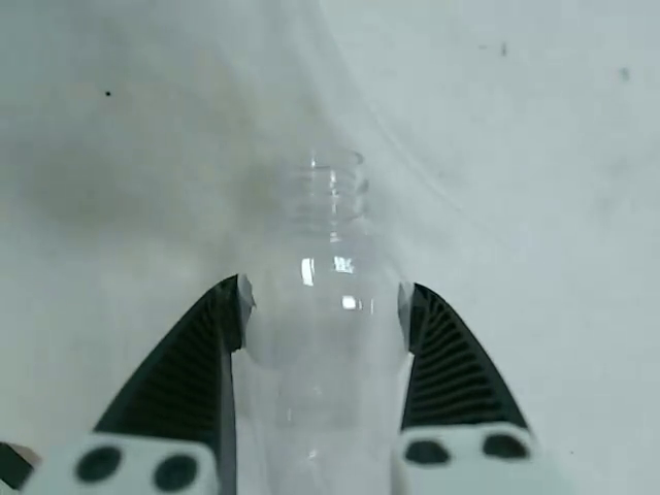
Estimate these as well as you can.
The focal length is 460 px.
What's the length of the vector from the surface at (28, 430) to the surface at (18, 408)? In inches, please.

0.4

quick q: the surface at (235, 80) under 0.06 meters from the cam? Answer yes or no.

no

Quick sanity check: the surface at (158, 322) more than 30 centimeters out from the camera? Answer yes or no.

no

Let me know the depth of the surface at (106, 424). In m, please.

0.083

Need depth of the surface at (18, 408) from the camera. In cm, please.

16.9

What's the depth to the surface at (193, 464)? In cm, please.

7.5

